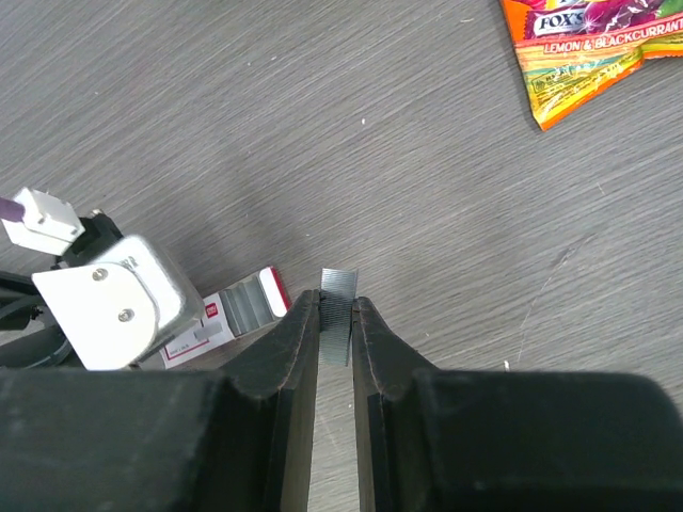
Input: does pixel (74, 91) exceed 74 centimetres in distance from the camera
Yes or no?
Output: no
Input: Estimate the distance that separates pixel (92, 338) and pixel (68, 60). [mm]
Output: 347
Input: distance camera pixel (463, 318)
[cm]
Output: 27.7
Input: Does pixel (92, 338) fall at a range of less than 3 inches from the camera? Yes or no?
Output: no
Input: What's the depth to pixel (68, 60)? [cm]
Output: 38.2
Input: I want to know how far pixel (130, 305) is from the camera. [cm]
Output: 16.0
